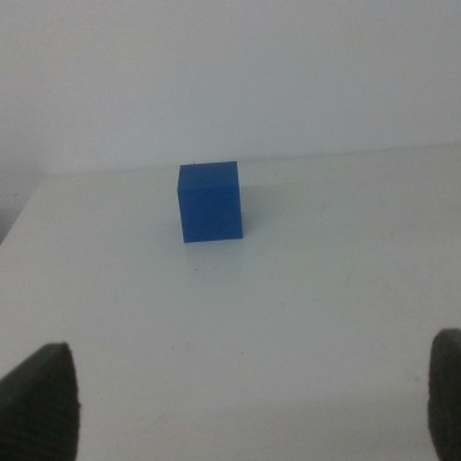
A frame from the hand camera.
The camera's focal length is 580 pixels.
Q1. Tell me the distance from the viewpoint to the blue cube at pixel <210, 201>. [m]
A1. 0.472 meters

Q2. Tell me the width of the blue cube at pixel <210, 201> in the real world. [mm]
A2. 49 millimeters

